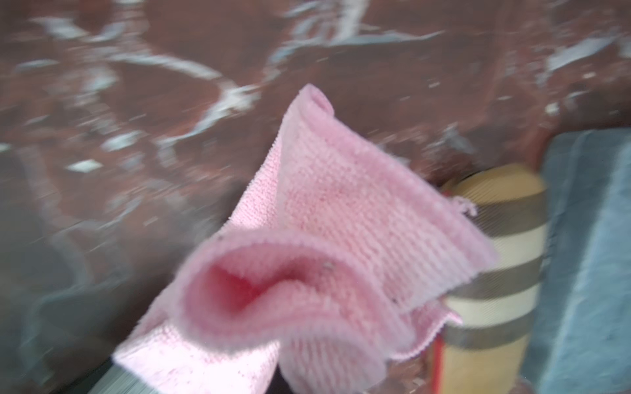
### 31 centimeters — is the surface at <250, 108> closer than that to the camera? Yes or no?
yes

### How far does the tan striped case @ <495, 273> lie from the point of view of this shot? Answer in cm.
approx. 11 centimeters

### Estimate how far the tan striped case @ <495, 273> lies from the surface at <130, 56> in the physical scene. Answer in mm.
approx. 220 millimeters

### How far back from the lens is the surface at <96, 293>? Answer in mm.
approx. 163 millimeters

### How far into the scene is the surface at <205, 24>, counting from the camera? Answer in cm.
approx. 12 centimeters

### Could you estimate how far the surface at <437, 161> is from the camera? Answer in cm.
approx. 14 centimeters

